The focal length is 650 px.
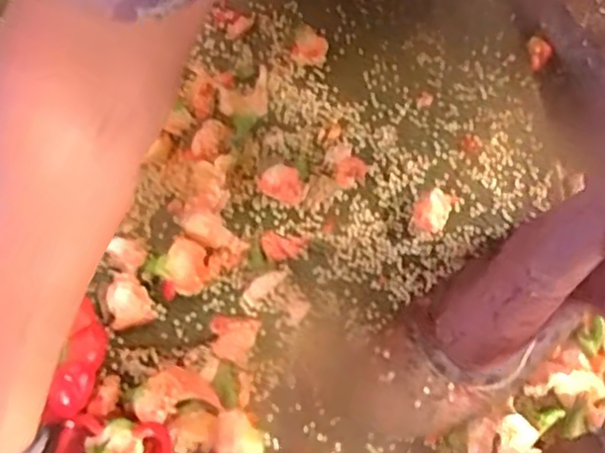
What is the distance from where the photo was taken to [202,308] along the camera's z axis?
0.52 metres

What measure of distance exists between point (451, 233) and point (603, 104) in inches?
6.87

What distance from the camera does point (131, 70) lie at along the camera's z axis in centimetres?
28.3

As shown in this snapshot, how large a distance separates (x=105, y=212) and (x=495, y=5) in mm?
464

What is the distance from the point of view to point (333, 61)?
0.60 m

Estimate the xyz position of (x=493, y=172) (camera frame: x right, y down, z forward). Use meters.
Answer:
(0.166, -0.047, 0.550)

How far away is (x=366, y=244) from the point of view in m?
0.53

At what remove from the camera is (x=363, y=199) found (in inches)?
21.50

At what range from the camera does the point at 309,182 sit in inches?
21.75

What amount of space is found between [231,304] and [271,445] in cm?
11.1

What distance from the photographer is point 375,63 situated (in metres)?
0.60

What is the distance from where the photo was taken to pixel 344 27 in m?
0.61

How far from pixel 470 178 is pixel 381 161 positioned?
7.7 cm

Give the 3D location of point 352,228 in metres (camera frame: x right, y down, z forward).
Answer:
(0.043, 0.002, 0.539)

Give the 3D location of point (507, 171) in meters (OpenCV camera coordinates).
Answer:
(0.178, -0.048, 0.548)

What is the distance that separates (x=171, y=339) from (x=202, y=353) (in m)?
0.03

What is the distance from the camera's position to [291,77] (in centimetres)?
59.6

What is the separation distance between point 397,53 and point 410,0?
0.211 feet
